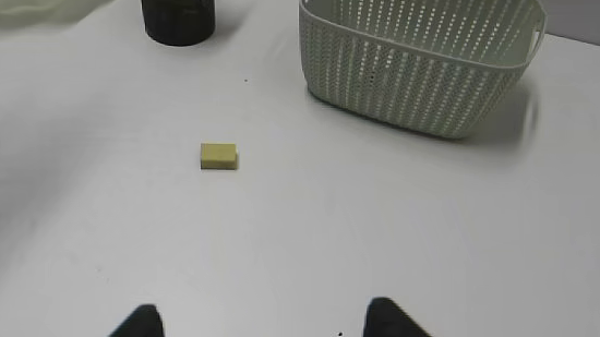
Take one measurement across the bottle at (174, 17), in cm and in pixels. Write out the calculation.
True size ≈ 7.3 cm
Edges: (144, 17), (214, 17)
Size in the image = 214 - 144 = 70 px
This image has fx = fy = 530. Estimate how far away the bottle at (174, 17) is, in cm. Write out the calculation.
Distance from the camera = focal length · true size / size in the image = 530 · 7.3 / 70 = 55.3 cm
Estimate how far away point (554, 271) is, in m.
0.41
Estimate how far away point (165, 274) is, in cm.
39.4
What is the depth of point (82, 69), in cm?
53.9
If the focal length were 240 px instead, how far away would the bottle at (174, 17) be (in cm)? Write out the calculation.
Distance from the camera = focal length · true size / size in the image = 240 · 7.3 / 70 = 25.0 cm
